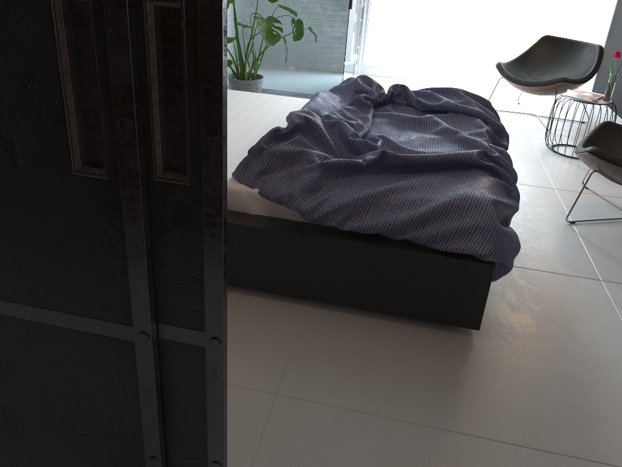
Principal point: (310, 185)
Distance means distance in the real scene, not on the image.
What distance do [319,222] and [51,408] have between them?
1187 mm

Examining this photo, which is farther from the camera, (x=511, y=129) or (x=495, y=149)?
(x=511, y=129)

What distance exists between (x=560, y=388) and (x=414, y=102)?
5.38 ft

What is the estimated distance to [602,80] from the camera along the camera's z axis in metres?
5.42

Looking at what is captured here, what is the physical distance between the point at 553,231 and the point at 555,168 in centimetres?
105

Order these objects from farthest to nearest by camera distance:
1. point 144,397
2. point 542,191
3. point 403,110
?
point 542,191
point 403,110
point 144,397

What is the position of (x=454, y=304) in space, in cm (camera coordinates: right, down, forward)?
(55, 46, 206)

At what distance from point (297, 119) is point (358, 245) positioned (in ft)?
2.00

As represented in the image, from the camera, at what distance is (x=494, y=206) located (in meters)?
2.05

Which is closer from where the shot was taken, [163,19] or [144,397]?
[163,19]

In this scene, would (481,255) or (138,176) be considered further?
(481,255)

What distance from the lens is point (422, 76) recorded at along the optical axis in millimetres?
5994

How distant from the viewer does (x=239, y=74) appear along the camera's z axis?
15.2 feet

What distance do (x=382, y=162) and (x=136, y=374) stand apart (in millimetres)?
1475

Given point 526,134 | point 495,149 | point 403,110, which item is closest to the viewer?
point 495,149

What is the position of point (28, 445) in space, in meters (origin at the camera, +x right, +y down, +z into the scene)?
(-0.61, 0.57, 1.17)

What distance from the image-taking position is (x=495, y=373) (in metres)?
1.92

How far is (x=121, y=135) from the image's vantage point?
2.66 ft

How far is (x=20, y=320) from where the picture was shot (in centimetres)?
102

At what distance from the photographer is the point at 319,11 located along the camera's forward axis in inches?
191

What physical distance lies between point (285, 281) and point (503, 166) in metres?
1.12

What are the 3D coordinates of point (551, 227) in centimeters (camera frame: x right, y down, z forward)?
(135, 23, 300)

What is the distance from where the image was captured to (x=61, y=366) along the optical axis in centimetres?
105
